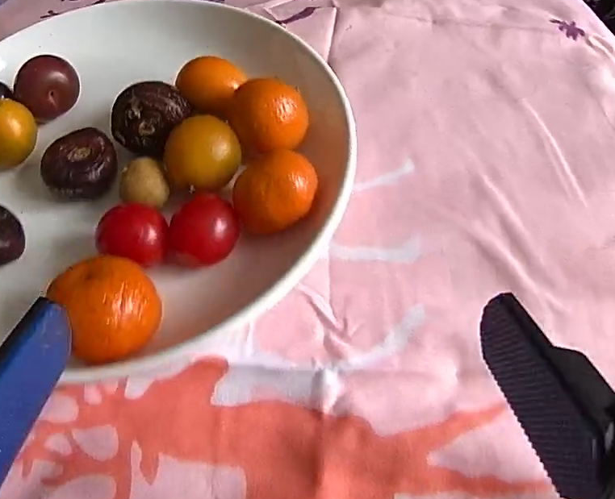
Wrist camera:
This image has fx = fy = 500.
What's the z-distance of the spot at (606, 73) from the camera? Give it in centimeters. 30
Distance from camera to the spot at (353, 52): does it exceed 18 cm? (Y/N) Y
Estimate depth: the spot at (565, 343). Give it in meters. 0.20
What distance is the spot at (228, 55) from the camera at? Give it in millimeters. 285
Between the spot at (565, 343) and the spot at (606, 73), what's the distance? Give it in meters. 0.22
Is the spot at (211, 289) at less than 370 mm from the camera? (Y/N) Y
